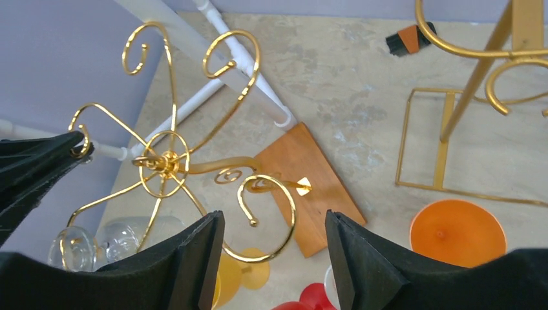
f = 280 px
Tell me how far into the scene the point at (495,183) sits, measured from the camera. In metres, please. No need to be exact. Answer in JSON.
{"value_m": 0.41}
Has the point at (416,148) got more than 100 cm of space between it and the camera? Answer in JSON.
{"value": false}
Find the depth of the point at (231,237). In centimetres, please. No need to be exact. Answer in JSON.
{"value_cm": 56}
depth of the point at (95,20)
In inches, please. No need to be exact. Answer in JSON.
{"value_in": 24}
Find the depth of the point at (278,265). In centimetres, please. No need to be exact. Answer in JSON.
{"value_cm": 51}
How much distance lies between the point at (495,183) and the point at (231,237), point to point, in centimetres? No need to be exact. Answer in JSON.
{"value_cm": 46}
